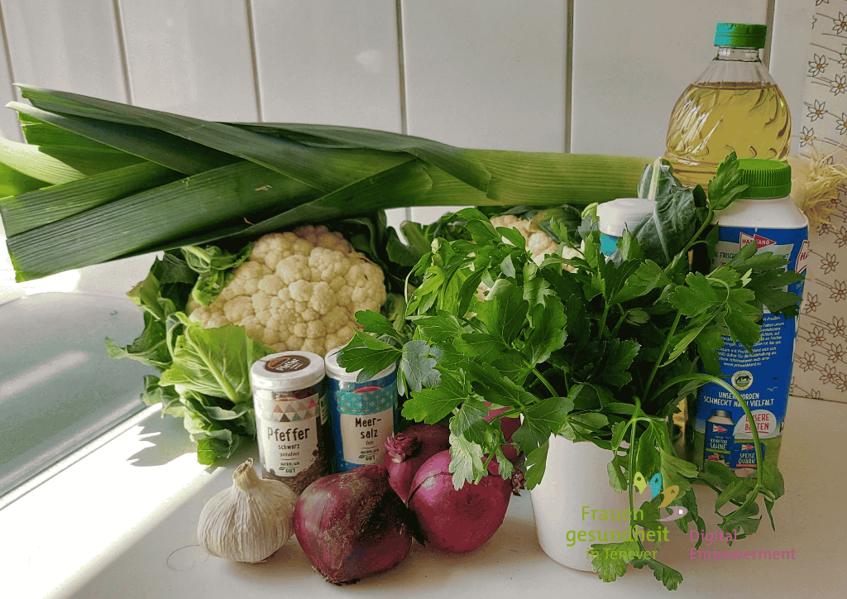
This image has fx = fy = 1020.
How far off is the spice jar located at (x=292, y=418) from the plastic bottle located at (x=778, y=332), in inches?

roughly 12.9 in

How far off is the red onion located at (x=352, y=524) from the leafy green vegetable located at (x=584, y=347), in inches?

roughly 7.1 in

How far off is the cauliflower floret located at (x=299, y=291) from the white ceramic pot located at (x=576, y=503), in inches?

roughly 12.1 in

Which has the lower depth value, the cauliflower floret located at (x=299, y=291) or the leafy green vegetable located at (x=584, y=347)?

the leafy green vegetable

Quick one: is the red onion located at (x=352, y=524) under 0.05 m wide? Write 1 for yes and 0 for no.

0

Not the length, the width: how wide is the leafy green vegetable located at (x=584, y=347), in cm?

roughly 24.4 cm

